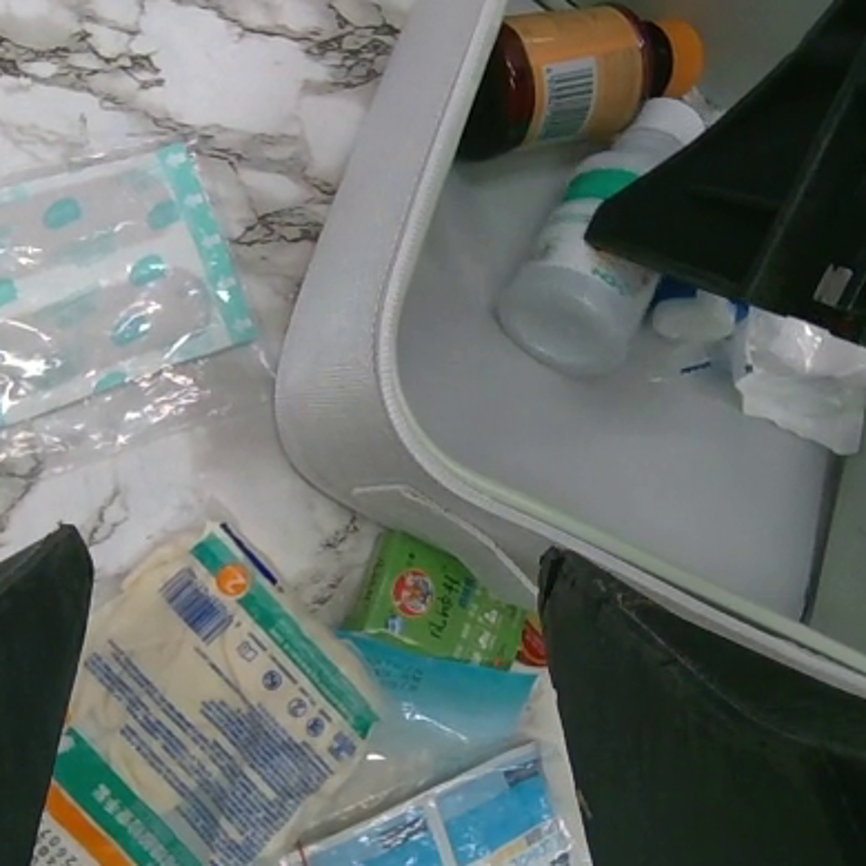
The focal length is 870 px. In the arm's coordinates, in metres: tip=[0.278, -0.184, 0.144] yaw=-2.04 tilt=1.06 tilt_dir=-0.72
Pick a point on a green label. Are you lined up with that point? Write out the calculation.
Green label: pixel (85, 776)
Going straight down, the gripper lands at: (153, 575)
Gap right in the picture: about -0.018 m
Gap up in the picture: about -0.058 m
Picture right, in the arm's axes = (cos(yaw), sin(yaw)) = (cos(-2.04), sin(-2.04)) = (-0.452, -0.892)
Picture up, in the arm's axes = (-sin(yaw), cos(yaw)) = (0.892, -0.452)
Move = gap right * picture right + gap up * picture up = -0.018 * (-0.452, -0.892) + (-0.058) * (0.892, -0.452) = (-0.044, 0.042) m
Goal = tip + move = (0.278, -0.184) + (-0.044, 0.042) = (0.234, -0.142) m
Distance to move = sqrt((-0.044)^2 + 0.042^2) = 0.061 m
Lined up (within 0.02 m)? 0.061 >= 0.02, so no
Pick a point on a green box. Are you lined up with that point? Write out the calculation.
Green box: pixel (420, 602)
Going straight down, the gripper lands at: (153, 575)
Gap right in the picture: about 0.084 m
Gap up in the picture: about -0.008 m
Picture right, in the arm's axes = (cos(yaw), sin(yaw)) = (cos(-2.04), sin(-2.04)) = (-0.452, -0.892)
Picture up, in the arm's axes = (-sin(yaw), cos(yaw)) = (0.892, -0.452)
Move = gap right * picture right + gap up * picture up = 0.084 * (-0.452, -0.892) + (-0.008) * (0.892, -0.452) = (-0.045, -0.071) m
Goal = tip + move = (0.278, -0.184) + (-0.045, -0.071) = (0.233, -0.255) m
Distance to move = sqrt((-0.045)^2 + (-0.071)^2) = 0.084 m
Lined up (within 0.02 m)? 0.084 >= 0.02, so no
